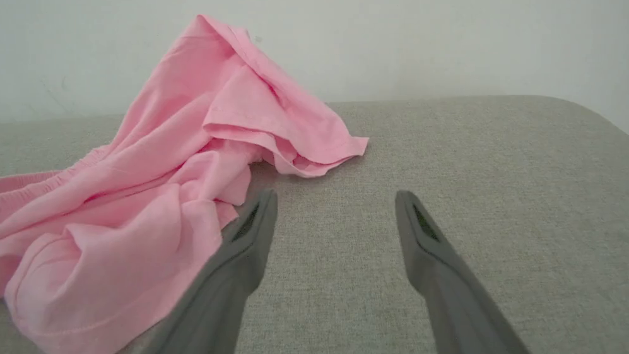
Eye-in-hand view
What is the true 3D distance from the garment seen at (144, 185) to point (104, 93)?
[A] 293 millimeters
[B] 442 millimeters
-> [B]
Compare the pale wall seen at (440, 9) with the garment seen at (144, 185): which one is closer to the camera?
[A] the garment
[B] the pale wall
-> [A]
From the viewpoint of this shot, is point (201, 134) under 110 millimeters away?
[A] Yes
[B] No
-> [B]
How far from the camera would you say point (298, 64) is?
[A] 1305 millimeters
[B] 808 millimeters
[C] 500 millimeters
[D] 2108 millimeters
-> [C]
